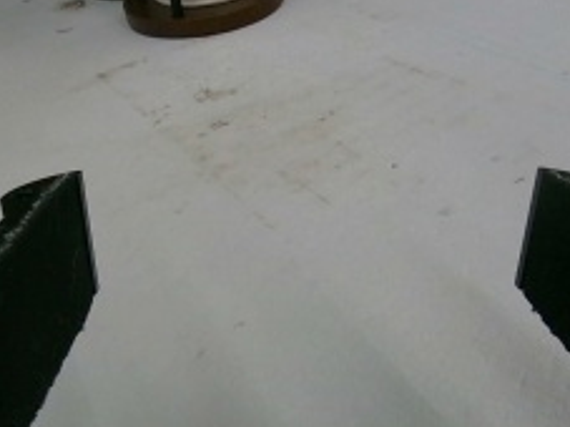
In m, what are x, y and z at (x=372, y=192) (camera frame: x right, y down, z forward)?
(0.031, -0.008, 0.199)

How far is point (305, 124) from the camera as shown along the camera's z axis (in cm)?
24.1

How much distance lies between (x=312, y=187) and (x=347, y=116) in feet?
0.17

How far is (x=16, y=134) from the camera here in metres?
0.26

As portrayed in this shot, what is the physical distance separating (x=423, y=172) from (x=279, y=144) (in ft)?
0.20

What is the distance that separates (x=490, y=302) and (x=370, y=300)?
34mm

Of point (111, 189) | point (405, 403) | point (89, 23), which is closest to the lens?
point (405, 403)

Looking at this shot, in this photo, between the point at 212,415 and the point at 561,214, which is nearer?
the point at 561,214

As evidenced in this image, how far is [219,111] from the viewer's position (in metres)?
0.26

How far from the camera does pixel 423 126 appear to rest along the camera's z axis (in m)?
0.23

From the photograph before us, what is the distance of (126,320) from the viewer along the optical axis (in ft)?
0.53

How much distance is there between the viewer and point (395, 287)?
16.4cm

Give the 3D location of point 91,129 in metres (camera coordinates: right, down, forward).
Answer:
(-0.092, -0.040, 0.257)

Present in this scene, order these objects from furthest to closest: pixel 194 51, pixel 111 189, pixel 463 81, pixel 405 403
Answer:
pixel 194 51
pixel 463 81
pixel 111 189
pixel 405 403

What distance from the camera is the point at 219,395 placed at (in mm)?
140

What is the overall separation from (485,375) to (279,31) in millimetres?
247

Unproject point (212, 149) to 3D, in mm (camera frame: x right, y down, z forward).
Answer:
(-31, -27, 233)

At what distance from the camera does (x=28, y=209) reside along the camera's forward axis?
0.09 metres

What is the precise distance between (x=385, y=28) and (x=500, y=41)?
0.06m

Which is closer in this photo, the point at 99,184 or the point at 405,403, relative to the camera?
the point at 405,403

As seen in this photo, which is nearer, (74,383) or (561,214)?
(561,214)

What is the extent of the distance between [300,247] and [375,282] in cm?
2.9

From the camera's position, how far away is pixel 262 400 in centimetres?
13.8
